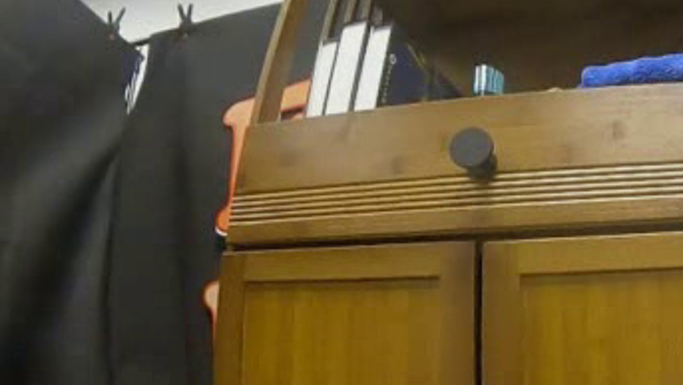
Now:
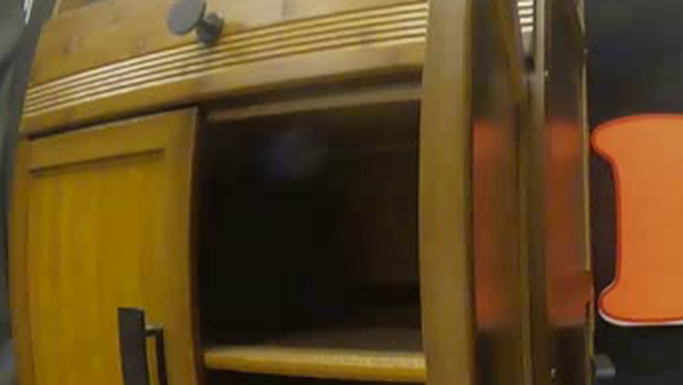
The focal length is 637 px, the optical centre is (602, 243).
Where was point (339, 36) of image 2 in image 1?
[628, 185]
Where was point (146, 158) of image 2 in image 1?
[414, 283]
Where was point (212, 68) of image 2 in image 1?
[490, 203]
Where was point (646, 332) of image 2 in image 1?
out of view
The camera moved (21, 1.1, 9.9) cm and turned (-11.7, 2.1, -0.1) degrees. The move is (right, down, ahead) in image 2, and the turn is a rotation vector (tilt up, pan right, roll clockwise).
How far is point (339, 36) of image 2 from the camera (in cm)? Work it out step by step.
Same point in image 1: (628, 185)
Lens distortion: too large to triangulate
Estimated depth ≈ 44.4 cm
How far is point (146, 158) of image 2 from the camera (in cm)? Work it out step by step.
Same point in image 1: (414, 283)
Lens distortion: too large to triangulate
Estimated depth ≈ 45.0 cm
